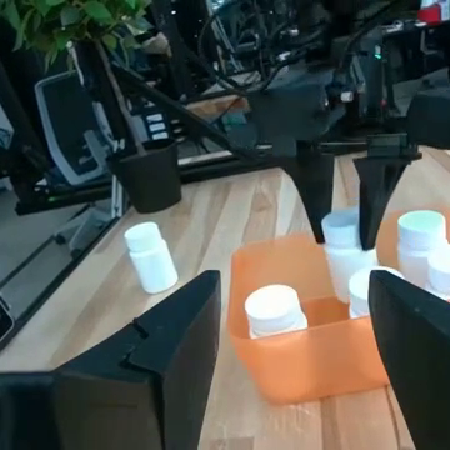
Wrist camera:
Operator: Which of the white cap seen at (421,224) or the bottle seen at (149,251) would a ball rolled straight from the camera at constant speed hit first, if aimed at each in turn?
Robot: The white cap
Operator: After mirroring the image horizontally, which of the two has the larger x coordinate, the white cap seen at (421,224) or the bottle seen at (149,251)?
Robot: The bottle
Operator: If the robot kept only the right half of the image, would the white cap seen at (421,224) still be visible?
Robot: Yes
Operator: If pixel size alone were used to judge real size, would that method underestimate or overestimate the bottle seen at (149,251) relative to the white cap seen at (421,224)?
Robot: Underestimate
